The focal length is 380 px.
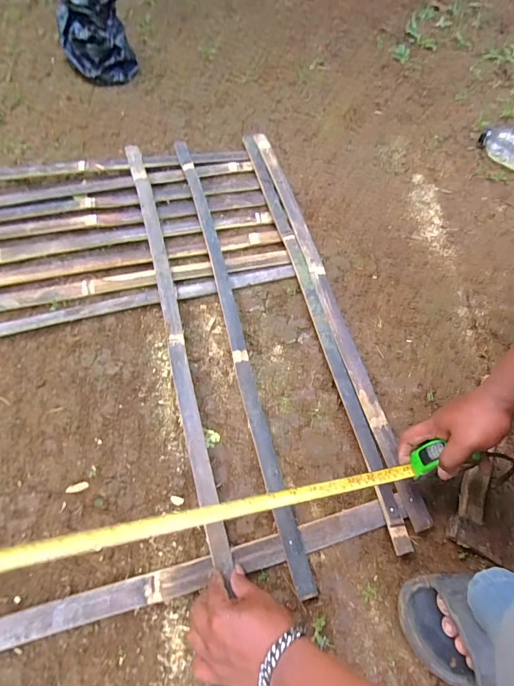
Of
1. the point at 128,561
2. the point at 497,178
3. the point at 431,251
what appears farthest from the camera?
the point at 497,178

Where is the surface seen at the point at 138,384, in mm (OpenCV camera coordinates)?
(-184, 70, 609)

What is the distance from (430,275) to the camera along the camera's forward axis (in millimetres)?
721

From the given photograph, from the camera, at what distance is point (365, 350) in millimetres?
640

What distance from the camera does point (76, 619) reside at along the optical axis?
1.444ft

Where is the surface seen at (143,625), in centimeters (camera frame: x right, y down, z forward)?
(-13.9, 35.0, 44.3)

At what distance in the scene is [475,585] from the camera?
378 mm

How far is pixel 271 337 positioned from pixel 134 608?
42.6cm

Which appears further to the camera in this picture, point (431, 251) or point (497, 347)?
point (431, 251)

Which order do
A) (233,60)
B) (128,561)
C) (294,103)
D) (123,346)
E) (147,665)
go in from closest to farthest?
1. (147,665)
2. (128,561)
3. (123,346)
4. (294,103)
5. (233,60)

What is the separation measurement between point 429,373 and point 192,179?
615 mm

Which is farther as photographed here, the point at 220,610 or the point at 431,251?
the point at 431,251

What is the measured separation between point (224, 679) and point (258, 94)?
117.7cm

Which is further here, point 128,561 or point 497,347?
point 497,347

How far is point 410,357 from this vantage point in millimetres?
628

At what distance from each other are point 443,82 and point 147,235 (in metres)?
0.918

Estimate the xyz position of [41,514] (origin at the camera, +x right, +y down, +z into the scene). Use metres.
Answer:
(-0.287, 0.234, 0.513)

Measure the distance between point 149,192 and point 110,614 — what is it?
2.377ft

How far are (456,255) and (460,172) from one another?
0.869 ft

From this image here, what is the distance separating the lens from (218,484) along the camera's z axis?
52.2 cm

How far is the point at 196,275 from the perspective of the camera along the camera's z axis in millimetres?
715

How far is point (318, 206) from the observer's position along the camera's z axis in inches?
32.56

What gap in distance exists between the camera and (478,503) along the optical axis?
19.29 inches
